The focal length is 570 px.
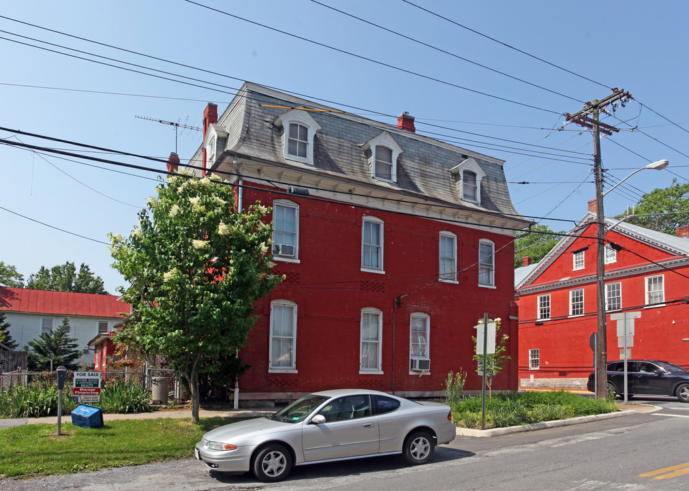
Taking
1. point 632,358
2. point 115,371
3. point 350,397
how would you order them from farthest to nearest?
point 632,358 → point 115,371 → point 350,397

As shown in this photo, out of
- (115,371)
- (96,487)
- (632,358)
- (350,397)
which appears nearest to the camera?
(96,487)

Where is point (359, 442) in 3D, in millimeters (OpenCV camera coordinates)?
(258, 3400, 9875)

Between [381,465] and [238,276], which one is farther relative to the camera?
[238,276]

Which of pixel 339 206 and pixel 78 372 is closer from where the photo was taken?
pixel 78 372

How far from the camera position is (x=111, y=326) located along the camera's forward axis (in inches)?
1982

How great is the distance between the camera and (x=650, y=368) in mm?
23500

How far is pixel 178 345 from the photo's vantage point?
12.7m

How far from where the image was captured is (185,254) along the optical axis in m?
13.2

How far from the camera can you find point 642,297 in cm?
3294

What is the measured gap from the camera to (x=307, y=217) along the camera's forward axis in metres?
19.5

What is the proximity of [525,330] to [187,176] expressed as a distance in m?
32.5

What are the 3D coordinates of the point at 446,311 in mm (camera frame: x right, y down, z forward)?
(4010, 2624, 22625)

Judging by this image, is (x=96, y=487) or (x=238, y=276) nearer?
(x=96, y=487)

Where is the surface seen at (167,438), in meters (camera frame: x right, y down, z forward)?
(-3.67, 3.99, 11.88)

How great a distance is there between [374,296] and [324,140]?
19.4 ft

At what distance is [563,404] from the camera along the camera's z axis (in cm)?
1678

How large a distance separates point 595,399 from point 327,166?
1173 cm

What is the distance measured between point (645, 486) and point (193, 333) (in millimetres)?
9014

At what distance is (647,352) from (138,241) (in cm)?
2934

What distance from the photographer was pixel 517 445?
12.3 meters

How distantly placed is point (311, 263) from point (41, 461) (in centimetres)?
1088

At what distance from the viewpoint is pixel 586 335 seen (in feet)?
117
